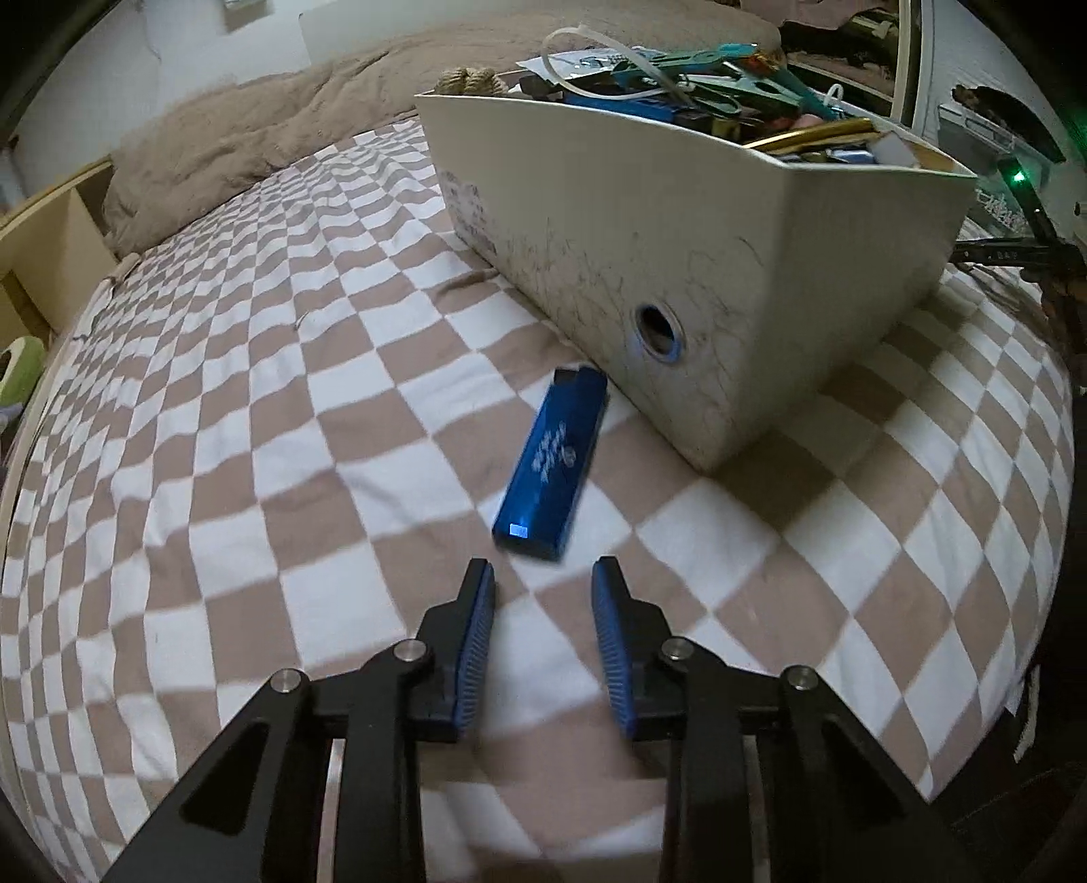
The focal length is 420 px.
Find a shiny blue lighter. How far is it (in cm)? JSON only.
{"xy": [534, 519], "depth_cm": 12.8}
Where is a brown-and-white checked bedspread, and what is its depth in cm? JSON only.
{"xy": [277, 449], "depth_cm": 16.3}
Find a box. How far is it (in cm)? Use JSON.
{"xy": [715, 274], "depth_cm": 8.7}
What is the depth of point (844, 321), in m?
0.115
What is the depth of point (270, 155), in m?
0.511
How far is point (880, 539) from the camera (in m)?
0.113
